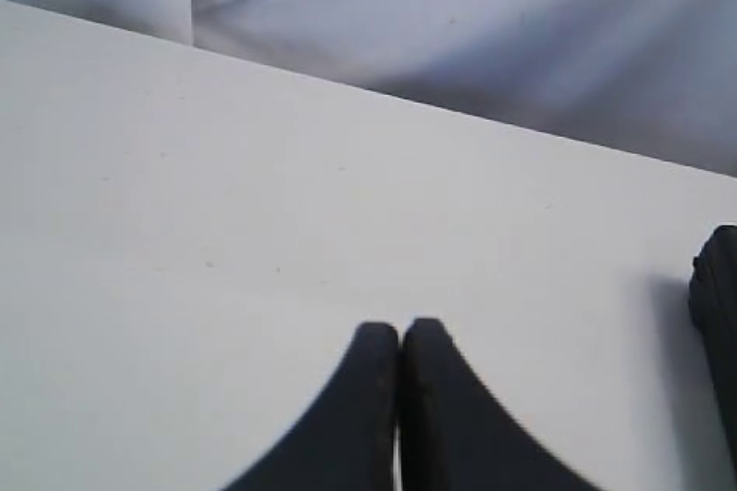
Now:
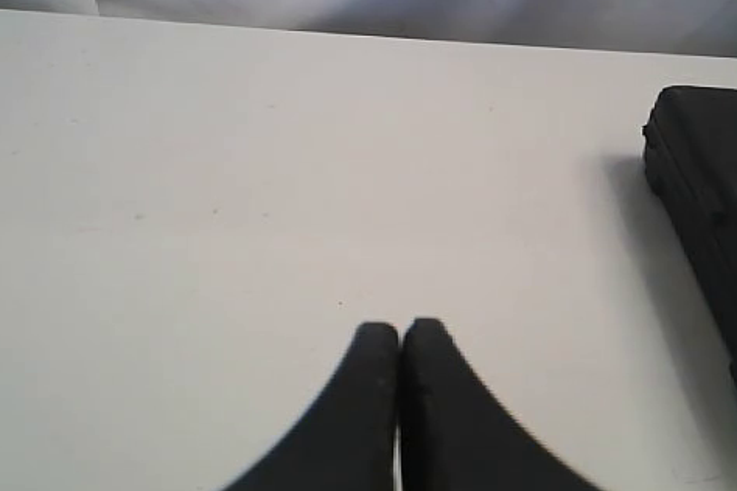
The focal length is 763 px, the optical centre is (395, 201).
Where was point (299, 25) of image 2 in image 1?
[376, 82]
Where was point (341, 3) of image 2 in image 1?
[419, 66]
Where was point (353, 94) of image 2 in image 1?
[420, 168]
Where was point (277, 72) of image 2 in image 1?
[352, 134]
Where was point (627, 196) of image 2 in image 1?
[667, 323]
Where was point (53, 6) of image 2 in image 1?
[154, 28]
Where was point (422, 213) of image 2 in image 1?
[469, 306]
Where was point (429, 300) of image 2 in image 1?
hidden
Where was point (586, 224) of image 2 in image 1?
[624, 346]
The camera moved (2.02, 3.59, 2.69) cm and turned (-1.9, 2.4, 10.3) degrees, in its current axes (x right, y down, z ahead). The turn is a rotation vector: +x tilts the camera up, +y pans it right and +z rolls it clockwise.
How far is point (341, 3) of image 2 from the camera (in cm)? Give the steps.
Match in image 1: (419, 66)
Lens distortion: small
With the camera's turn undone = (419, 66) rotated by (1.9, -2.4, -10.3) degrees = (360, 41)
Shift in y = 41 - 3 = 38 px
Pixels from centre = 41 - 201 = -160 px
Depth = (focal length * move down - pixels from centre * move ahead) / shift = (763 * 3.59 - (-160) * 2.69) / 38 = (2739.17 - (-430.4)) / 38 = 3169.57 / 38 = 83.4 cm
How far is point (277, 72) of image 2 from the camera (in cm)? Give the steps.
Match in image 1: (352, 134)
Lens distortion: small
With the camera's turn undone = (352, 134) rotated by (1.9, -2.4, -10.3) degrees = (306, 120)
Shift in y = 120 - 72 = 48 px
Pixels from centre = 120 - 201 = -81 px
Depth = (focal length * move down - pixels from centre * move ahead) / shift = (763 * 3.59 - (-81) * 2.69) / 48 = (2739.17 - (-217.89)) / 48 = 2957.06 / 48 = 61.6 cm
